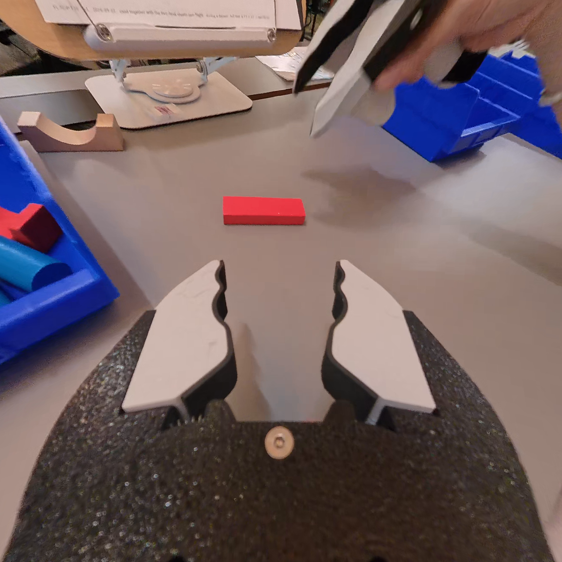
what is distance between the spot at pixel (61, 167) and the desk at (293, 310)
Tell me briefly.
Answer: Best guess: 31.1 cm.
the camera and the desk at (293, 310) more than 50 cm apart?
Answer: nope
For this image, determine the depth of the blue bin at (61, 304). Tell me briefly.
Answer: Approximately 14.4 cm.
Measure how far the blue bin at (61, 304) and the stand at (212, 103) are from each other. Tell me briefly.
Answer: My estimate is 39.6 cm.
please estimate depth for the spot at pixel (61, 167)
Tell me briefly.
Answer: Roughly 27.0 cm from the viewpoint.
